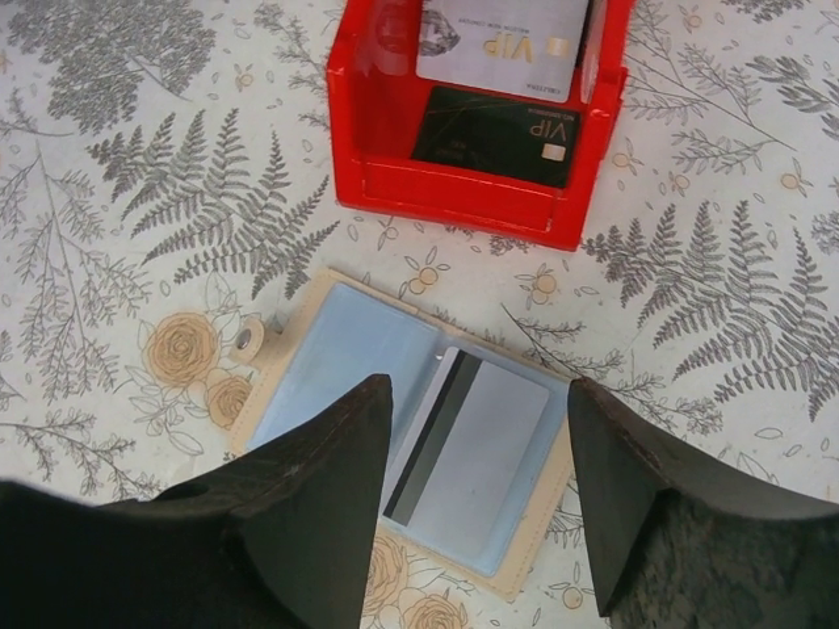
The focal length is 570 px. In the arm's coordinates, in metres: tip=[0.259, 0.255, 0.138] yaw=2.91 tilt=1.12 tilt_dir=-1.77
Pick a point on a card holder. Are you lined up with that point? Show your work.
Card holder: at (478, 452)
Where the gripper would land if lowered vertically: (500, 421)
Gap right in the picture ≈ -0.010 m
Gap up in the picture ≈ -0.014 m
Picture right, in the arm's axes = (cos(yaw), sin(yaw)) = (cos(2.91), sin(2.91)) = (-0.973, 0.230)
Picture up, in the arm's axes = (-sin(yaw), cos(yaw)) = (-0.230, -0.973)
Move = gap right × picture right + gap up × picture up = -0.010 × (-0.973, 0.230) + (-0.014) × (-0.230, -0.973) = (0.013, 0.011) m
New position = tip + move = (0.259, 0.255) + (0.013, 0.011) = (0.272, 0.266) m
Length of the move = √(0.013² + 0.011²) = 0.017 m
Lined up (within 0.02 m)? 0.017 < 0.02, so yes
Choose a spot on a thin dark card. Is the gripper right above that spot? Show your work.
Thin dark card: at (494, 135)
Where the gripper would land if lowered vertically: (500, 421)
Gap right in the picture ≈ -0.002 m
Gap up in the picture ≈ 0.154 m
Picture right, in the arm's axes = (cos(yaw), sin(yaw)) = (cos(2.91), sin(2.91)) = (-0.973, 0.230)
Picture up, in the arm's axes = (-sin(yaw), cos(yaw)) = (-0.230, -0.973)
Move = gap right × picture right + gap up × picture up = -0.002 × (-0.973, 0.230) + 0.154 × (-0.230, -0.973) = (-0.033, -0.150) m
New position = tip + move = (0.259, 0.255) + (-0.033, -0.150) = (0.226, 0.105) m
Length of the move = √((-0.033)² + (-0.150)²) = 0.154 m
Lined up (within 0.02 m)? 0.154 ≥ 0.02, so no
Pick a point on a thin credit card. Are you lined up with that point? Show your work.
Thin credit card: at (498, 43)
Where the gripper would land if lowered vertically: (500, 421)
Gap right in the picture ≈ 0.000 m
Gap up in the picture ≈ 0.199 m
Picture right, in the arm's axes = (cos(yaw), sin(yaw)) = (cos(2.91), sin(2.91)) = (-0.973, 0.230)
Picture up, in the arm's axes = (-sin(yaw), cos(yaw)) = (-0.230, -0.973)
Move = gap right × picture right + gap up × picture up = 0.000 × (-0.973, 0.230) + 0.199 × (-0.230, -0.973) = (-0.046, -0.194) m
New position = tip + move = (0.259, 0.255) + (-0.046, -0.194) = (0.213, 0.061) m
Length of the move = √((-0.046)² + (-0.194)²) = 0.199 m
Lined up (within 0.02 m)? 0.199 ≥ 0.02, so no
